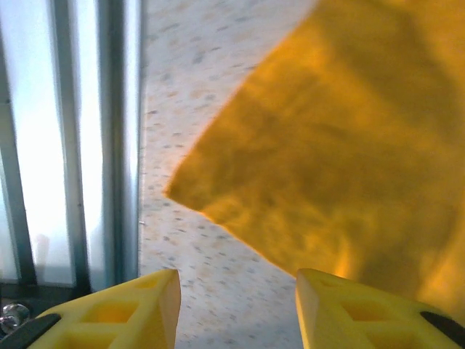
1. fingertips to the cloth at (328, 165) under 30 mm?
No
